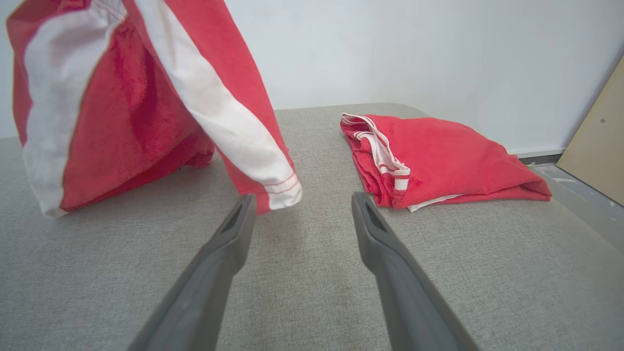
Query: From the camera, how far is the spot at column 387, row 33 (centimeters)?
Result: 57.4 centimeters
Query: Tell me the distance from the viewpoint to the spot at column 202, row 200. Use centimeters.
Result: 23.6 centimeters
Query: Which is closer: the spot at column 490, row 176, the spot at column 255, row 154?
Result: the spot at column 255, row 154
